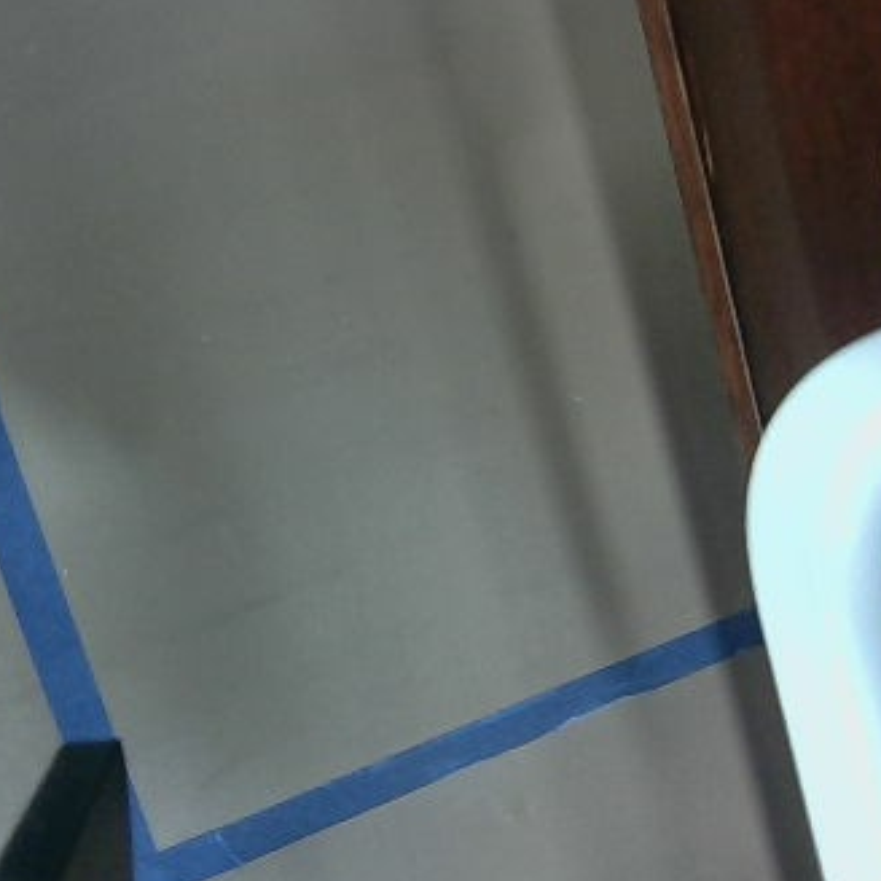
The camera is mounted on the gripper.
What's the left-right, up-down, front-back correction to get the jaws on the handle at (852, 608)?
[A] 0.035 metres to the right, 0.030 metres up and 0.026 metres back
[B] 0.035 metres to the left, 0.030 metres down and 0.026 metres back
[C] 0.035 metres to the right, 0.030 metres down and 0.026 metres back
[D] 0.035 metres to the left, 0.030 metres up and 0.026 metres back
A
